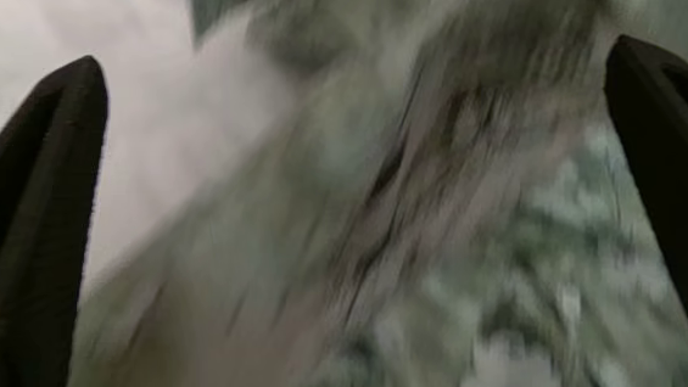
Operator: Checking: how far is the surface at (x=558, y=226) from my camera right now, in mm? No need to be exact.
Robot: about 476 mm
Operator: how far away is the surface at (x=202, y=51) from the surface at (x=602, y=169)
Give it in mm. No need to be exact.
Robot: about 256 mm
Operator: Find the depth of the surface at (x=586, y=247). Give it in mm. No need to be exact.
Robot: about 475 mm
